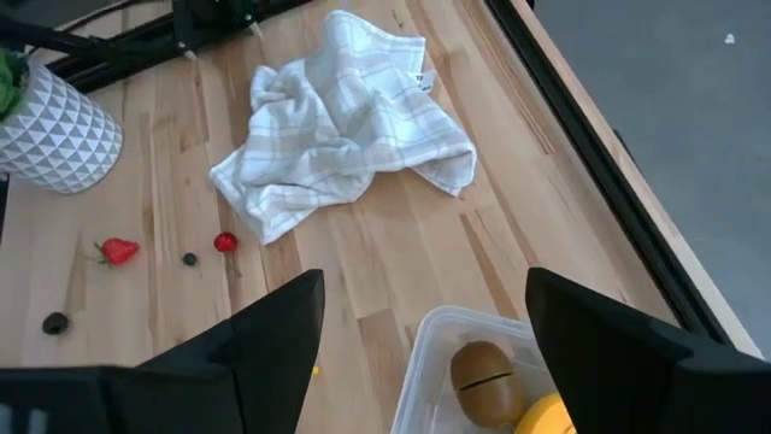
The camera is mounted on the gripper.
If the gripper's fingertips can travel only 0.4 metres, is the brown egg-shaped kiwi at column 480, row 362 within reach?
yep
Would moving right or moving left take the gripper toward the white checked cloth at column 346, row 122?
left
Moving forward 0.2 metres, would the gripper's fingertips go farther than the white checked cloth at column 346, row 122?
nope
